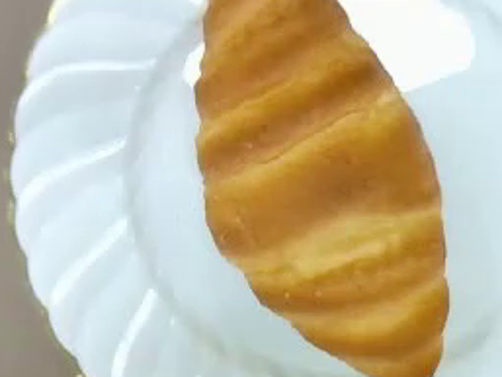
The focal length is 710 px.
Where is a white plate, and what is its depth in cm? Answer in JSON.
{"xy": [499, 18], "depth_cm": 21.4}
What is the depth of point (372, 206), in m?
0.19
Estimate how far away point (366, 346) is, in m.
0.22
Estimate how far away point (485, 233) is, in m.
0.24
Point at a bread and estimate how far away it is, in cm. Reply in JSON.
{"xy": [317, 168], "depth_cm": 18.8}
